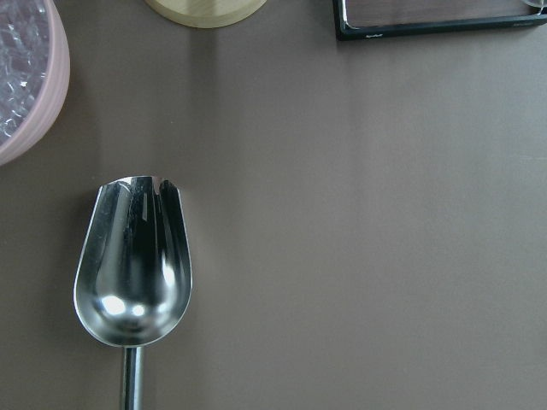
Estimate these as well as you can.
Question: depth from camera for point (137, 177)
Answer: 36.4cm

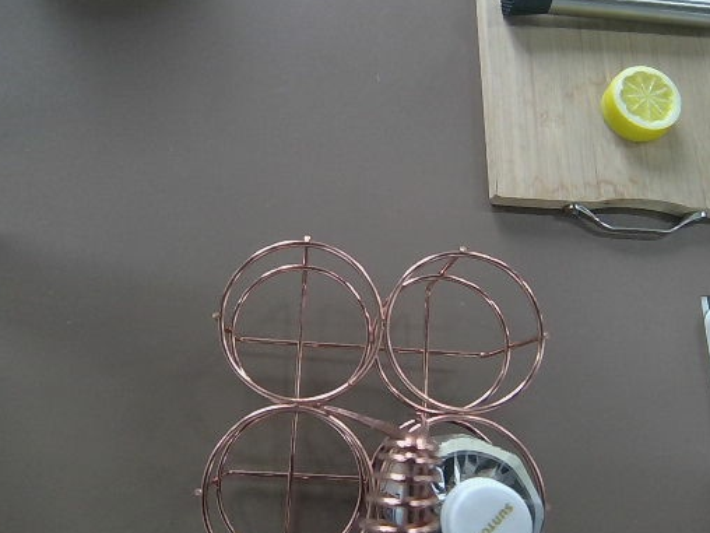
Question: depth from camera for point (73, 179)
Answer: 48.2cm

